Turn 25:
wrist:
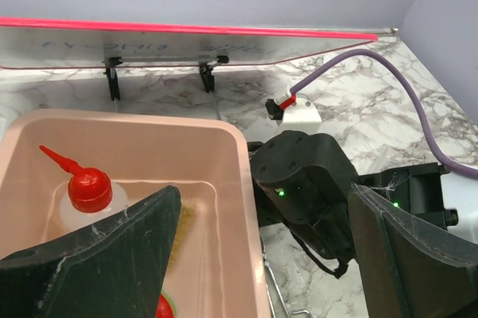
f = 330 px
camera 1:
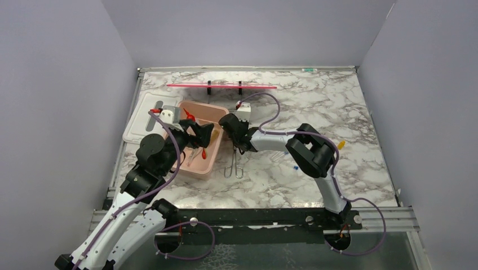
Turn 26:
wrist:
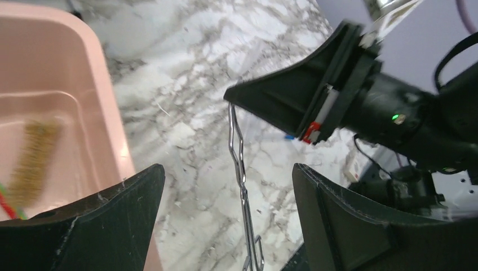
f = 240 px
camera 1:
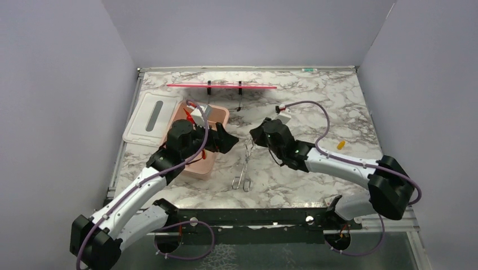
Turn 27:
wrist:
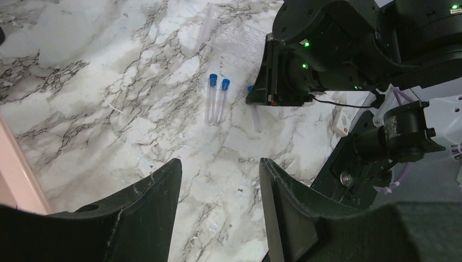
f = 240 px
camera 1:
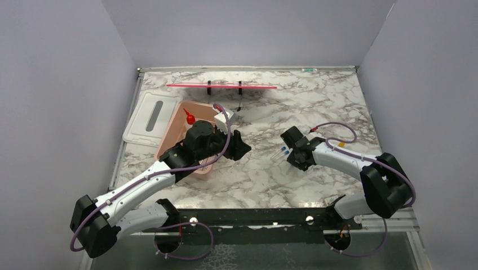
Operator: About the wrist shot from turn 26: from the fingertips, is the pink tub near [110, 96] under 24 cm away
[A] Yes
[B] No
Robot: A
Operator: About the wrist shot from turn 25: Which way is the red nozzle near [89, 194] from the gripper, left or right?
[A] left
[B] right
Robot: A
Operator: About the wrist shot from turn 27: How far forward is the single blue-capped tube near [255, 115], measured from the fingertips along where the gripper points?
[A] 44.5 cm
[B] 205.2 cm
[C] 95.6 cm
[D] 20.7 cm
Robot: D
